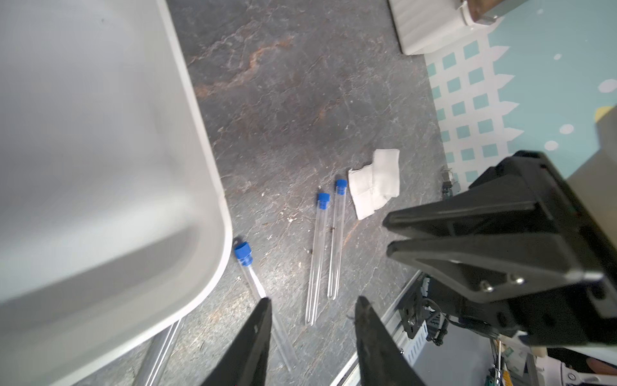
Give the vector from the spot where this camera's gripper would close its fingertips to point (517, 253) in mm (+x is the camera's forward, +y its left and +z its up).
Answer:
(11, -102, 20)

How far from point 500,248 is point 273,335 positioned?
9.13 inches

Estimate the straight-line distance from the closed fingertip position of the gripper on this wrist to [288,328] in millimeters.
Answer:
195

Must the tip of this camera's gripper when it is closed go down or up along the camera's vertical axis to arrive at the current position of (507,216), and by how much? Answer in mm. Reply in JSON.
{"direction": "up", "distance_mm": 35}

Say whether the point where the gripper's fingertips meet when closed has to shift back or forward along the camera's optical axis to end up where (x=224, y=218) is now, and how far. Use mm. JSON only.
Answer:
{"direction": "forward", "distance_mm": 64}

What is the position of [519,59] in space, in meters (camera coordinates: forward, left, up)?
(0.476, -0.462, 0.265)

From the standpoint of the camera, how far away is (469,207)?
125 mm

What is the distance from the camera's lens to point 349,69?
0.371m

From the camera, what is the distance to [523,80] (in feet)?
1.582

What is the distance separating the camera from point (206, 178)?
0.533ft

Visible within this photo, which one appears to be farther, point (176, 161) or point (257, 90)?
point (257, 90)

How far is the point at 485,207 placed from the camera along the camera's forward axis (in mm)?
123

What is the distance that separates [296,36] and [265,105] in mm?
118

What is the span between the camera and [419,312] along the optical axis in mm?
418

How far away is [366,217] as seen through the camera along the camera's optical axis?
0.366m

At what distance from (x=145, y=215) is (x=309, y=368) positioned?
0.822 ft

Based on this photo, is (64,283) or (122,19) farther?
(122,19)

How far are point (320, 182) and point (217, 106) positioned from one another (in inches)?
6.16

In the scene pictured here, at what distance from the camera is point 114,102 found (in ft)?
0.573

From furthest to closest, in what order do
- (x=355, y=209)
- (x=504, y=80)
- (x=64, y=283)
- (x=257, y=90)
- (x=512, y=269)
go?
(x=504, y=80), (x=355, y=209), (x=257, y=90), (x=64, y=283), (x=512, y=269)

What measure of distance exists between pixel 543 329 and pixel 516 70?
0.587m

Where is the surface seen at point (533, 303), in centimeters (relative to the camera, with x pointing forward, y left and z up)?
(12.6, -13.1, -6.4)

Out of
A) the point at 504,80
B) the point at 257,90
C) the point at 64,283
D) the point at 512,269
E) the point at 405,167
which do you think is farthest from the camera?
the point at 504,80

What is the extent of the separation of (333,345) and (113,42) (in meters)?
0.388

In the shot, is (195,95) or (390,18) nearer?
(195,95)

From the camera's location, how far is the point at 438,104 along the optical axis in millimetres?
618

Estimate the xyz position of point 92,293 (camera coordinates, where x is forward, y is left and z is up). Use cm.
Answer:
(15.8, 16.0, -7.3)
